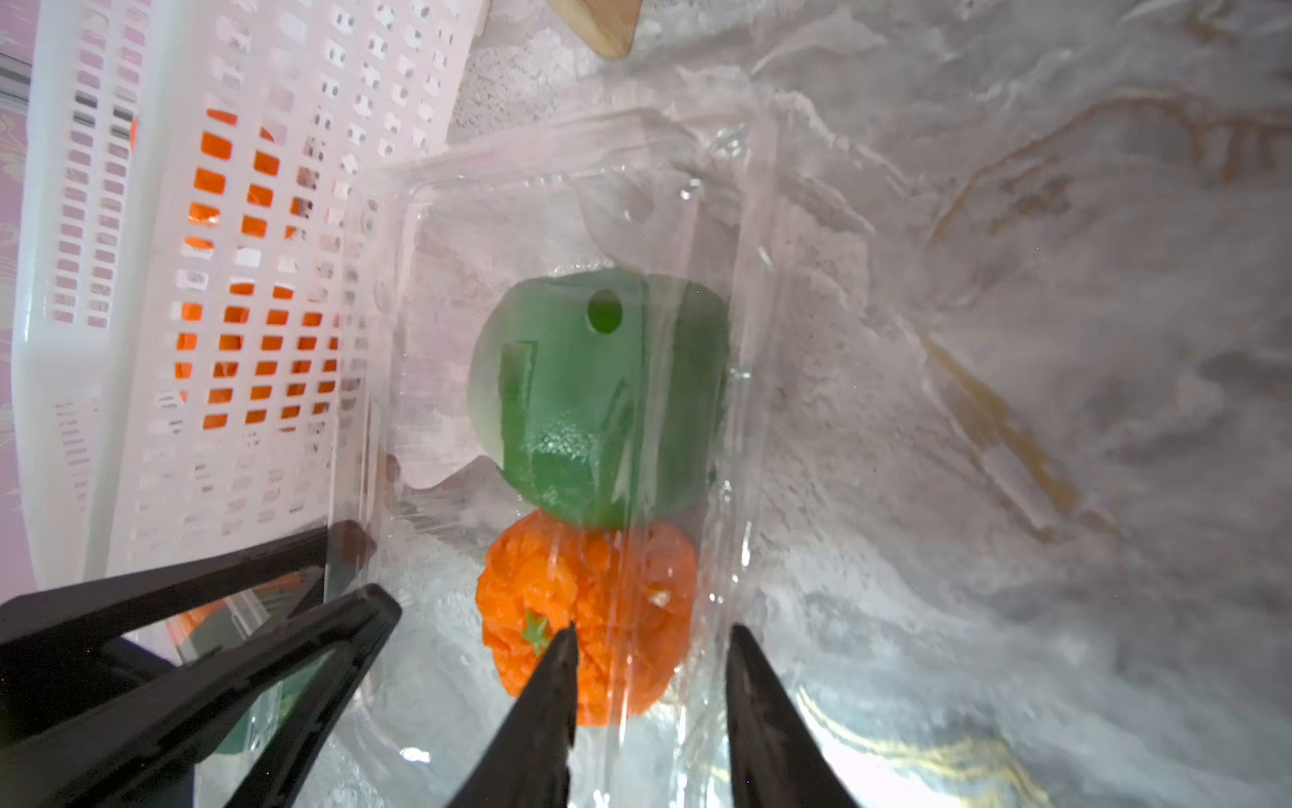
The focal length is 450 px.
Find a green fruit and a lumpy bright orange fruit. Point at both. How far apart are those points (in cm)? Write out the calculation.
Green fruit: at (594, 433), depth ≈ 11.1 cm
Lumpy bright orange fruit: at (562, 574), depth ≈ 11.3 cm
Gap across the image ≈ 3.4 cm
Depth gap = 11.3 - 11.1 = 0.2 cm
Distance = √(gap across the image² + depth gap²) = √(3.4² + 0.2²) = 3.4 cm
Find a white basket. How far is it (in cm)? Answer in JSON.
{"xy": [163, 469], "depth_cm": 15.9}
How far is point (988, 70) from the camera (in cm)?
11.3
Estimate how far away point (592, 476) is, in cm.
11.3
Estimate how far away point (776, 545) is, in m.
0.14
